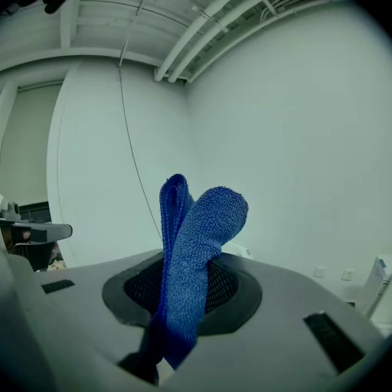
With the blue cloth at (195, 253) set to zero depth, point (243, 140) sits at 92 centimeters.
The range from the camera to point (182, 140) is 137 centimeters.
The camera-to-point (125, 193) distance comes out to 95 centimeters.
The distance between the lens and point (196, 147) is 147 centimeters.
